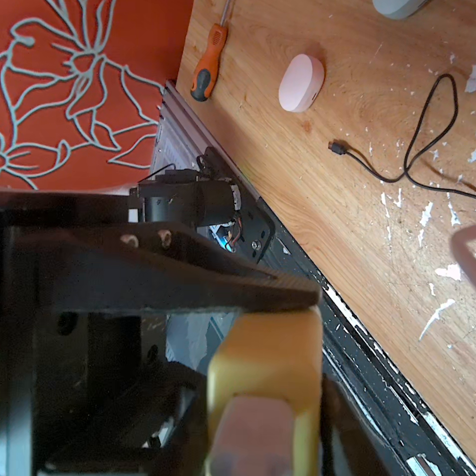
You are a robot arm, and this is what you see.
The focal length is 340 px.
Exceeds 11 cm in width: the pink case at (300,83)? No.
Find the depth of the pink case at (300,83). (in cm) No need to be exact. 37 cm.
What is the distance between the camera and the plug at (255,452)? (in cm) No need to be exact. 6 cm.
In this picture, how far from the camera is the screwdriver at (215,53)? (in cm) No need to be exact. 51 cm.
